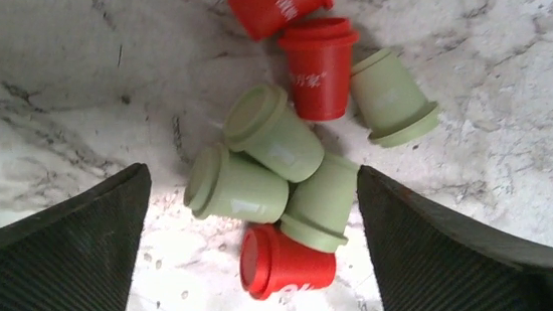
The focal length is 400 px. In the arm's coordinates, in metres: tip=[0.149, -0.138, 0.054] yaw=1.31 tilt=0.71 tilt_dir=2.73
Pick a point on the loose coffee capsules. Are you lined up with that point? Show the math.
Loose coffee capsules: pixel (271, 135)
Spot straight below the gripper: (234, 155)
Gap right in the image: about 0.016 m
Gap up in the image: about 0.009 m
Image right, in the arm's axes = (cos(yaw), sin(yaw)) = (cos(1.31), sin(1.31)) = (0.258, 0.966)
Image up, in the arm's axes = (-sin(yaw), cos(yaw)) = (-0.966, 0.258)
Move = gap right * image right + gap up * image up = 0.016 * (0.258, 0.966) + 0.009 * (-0.966, 0.258) = (-0.005, 0.018) m
Target = tip + move = (0.149, -0.138) + (-0.005, 0.018) = (0.144, -0.120) m
Length of the move = sqrt((-0.005)^2 + 0.018^2) = 0.019 m
Lined up (within 0.02 m)? 0.019 < 0.02, so yes
